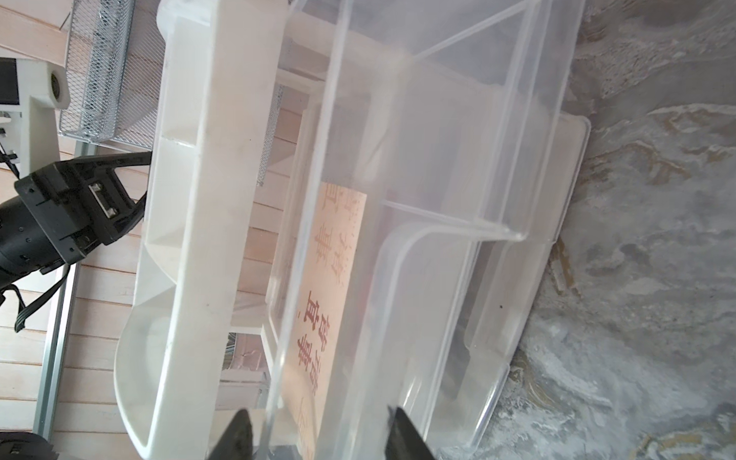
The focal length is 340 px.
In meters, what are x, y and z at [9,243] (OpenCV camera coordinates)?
(-0.273, 0.010, 0.227)

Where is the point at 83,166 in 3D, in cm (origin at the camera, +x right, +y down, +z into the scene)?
(-21.6, -4.5, 23.4)

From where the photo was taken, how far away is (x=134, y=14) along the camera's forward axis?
1.629ft

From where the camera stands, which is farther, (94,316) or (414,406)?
(94,316)

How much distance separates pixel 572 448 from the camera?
222 millimetres

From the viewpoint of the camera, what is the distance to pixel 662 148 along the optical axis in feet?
0.703

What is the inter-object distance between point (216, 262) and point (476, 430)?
233 mm

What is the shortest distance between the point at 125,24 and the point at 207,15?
1.578 ft

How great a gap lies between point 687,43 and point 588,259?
0.392ft

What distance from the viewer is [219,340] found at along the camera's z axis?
0.176 meters

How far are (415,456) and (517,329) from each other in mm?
212

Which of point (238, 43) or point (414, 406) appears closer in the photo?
point (238, 43)

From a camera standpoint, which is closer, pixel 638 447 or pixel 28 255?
pixel 638 447

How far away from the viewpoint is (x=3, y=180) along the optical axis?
52.3cm

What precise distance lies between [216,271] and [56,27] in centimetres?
64.4

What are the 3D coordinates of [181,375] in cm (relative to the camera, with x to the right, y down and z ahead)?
(-10.1, 7.3, 17.2)

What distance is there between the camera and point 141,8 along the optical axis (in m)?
0.498

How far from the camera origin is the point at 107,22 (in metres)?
0.475

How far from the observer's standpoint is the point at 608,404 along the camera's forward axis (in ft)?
0.691

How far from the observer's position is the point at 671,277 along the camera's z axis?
199 mm

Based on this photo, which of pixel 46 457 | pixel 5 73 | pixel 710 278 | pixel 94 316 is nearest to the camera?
pixel 710 278

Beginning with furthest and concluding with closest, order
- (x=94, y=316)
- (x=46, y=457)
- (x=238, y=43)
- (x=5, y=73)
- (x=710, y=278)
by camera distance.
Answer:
(x=94, y=316), (x=46, y=457), (x=5, y=73), (x=710, y=278), (x=238, y=43)

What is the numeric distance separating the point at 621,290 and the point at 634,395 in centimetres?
5.2
